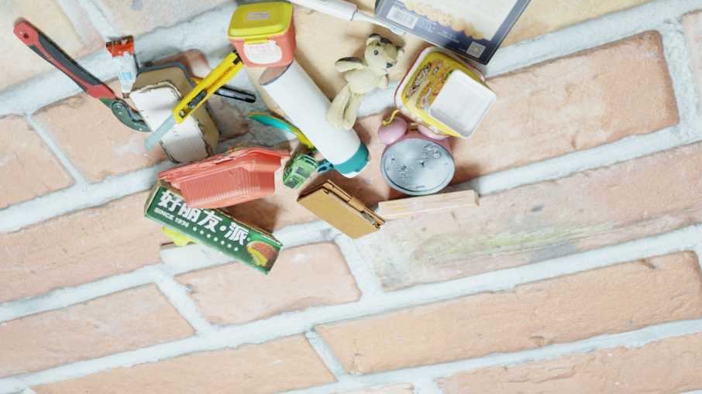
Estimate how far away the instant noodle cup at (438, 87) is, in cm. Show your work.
Edges: (409, 69), (483, 118)
Real span across the view: about 12.7 cm
Span in pixels = sqrt((483 - 409)^2 + (118 - 69)^2) = 89 px
Focal length: about 710 px
Depth = focal length * real span / span in pixels = 710 * 12.7 / 89 = 101.3 cm
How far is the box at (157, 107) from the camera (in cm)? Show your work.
Edges: (149, 66), (198, 160)
Real span across the view: about 17.0 cm
Span in pixels = sqrt((198 - 149)^2 + (160 - 66)^2) = 106 px
Depth = focal length * real span / span in pixels = 710 * 17.0 / 106 = 113.9 cm
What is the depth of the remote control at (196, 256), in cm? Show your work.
Edges: (161, 260), (233, 260)
Real span across the view: about 13.9 cm
Span in pixels = 233 - 161 = 72 px
Depth = focal length * real span / span in pixels = 710 * 13.9 / 72 = 137.1 cm
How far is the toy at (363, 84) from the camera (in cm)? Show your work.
Edges: (391, 41), (326, 119)
Real span across the view: about 15.2 cm
Span in pixels = sqrt((391 - 326)^2 + (119 - 41)^2) = 102 px
Depth = focal length * real span / span in pixels = 710 * 15.2 / 102 = 105.8 cm
